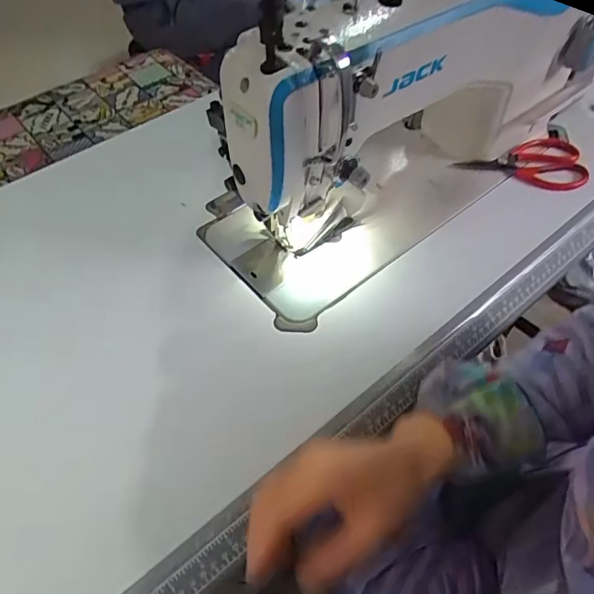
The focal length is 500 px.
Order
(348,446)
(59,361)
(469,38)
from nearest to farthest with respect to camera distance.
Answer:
1. (348,446)
2. (469,38)
3. (59,361)

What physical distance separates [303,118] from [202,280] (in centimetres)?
20.8

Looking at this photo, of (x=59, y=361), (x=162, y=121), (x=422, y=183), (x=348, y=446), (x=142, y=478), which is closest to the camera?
(x=348, y=446)

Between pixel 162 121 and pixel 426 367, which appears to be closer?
pixel 426 367

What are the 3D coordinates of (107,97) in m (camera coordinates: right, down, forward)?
(-0.283, -0.299, 0.754)

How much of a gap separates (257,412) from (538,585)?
307 millimetres

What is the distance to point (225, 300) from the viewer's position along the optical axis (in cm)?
52.7

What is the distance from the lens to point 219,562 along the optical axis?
38.8 cm

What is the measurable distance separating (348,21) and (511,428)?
1.149 feet

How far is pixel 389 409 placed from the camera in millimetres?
461

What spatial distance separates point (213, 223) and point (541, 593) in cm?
47.2

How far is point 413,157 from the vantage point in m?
0.647

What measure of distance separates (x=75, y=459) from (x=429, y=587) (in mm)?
376

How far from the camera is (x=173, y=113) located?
730 millimetres

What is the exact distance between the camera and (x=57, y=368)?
497 mm

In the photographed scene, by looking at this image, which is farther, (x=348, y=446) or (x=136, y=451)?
(x=136, y=451)

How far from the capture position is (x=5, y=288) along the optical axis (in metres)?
0.481

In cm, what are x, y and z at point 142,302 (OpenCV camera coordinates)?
(-15.5, 0.5, 50.7)

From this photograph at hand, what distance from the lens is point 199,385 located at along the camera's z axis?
1.789 feet

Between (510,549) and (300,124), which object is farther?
(510,549)

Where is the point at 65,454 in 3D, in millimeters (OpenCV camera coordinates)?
(-240, 163, 521)

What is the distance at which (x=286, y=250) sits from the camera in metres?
0.561

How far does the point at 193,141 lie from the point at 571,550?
0.635 metres
